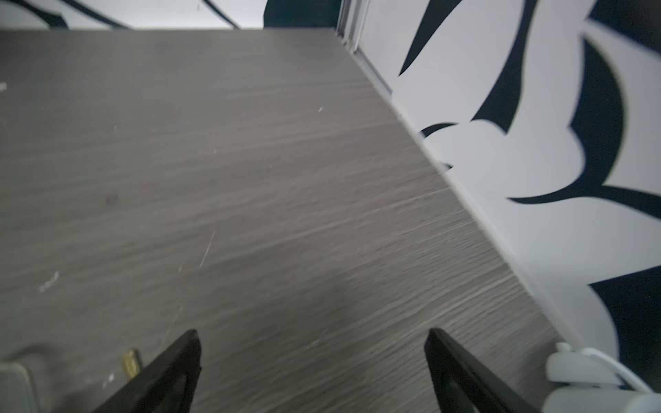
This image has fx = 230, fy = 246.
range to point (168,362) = 7 centimetres
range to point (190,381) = 8 centimetres
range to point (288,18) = 40 centimetres
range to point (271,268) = 17 centimetres
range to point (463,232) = 22 centimetres
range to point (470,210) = 23 centimetres
